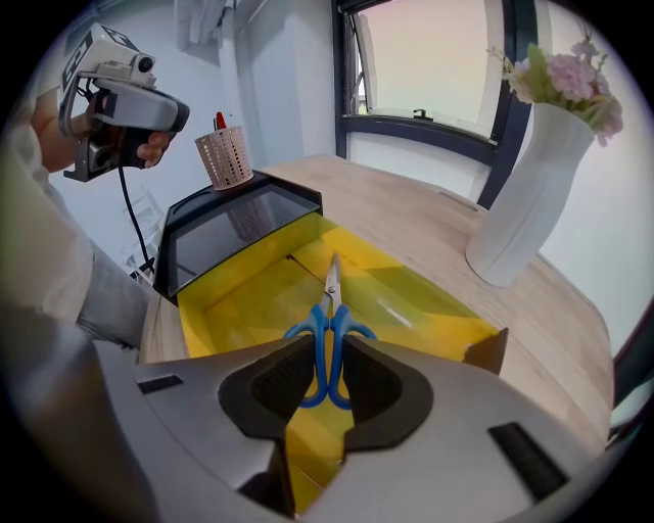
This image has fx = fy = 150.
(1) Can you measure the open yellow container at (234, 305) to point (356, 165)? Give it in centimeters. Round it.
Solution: roughly 60 cm
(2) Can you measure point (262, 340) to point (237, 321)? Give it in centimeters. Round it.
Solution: roughly 4 cm
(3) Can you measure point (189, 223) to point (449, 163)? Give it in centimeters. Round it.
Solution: roughly 96 cm
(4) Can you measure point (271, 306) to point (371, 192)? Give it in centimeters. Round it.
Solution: roughly 34 cm
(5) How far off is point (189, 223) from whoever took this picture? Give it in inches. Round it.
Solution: I'd estimate 8 in.
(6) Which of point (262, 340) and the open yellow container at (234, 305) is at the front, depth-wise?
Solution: Point (262, 340) is the nearer one.
